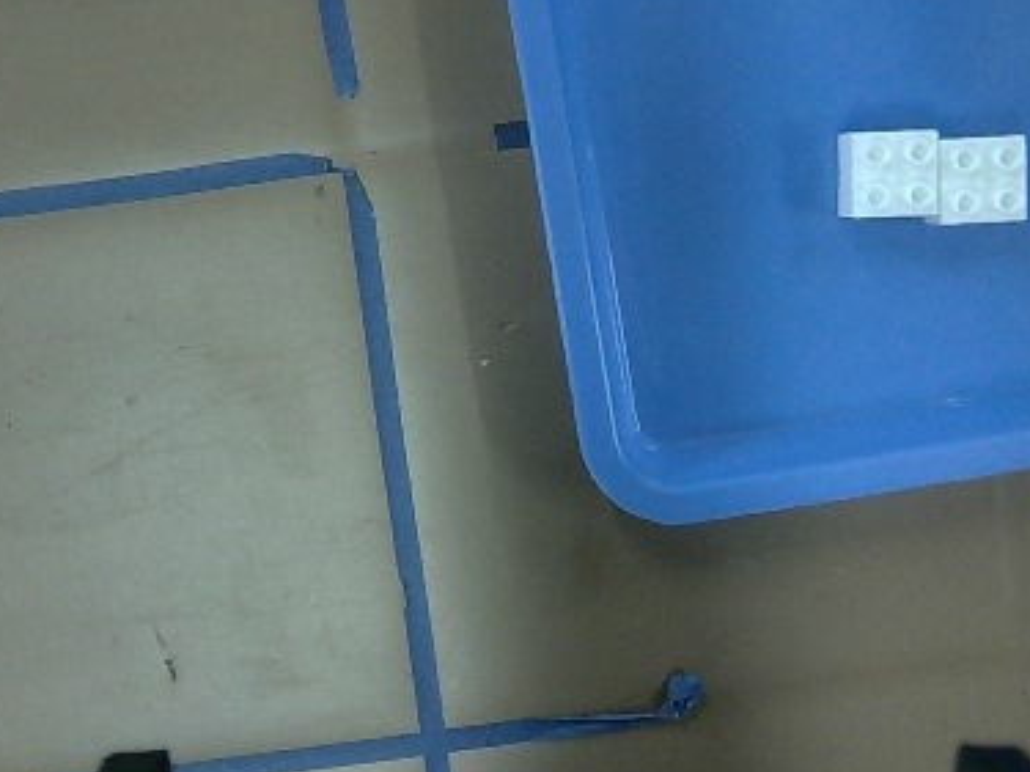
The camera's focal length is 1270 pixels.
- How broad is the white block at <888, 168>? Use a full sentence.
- The true width of the white block at <888, 168> is 1.4 inches.
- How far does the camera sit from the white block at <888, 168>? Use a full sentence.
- In this image, the depth of the white block at <888, 168> is roughly 18.8 inches.
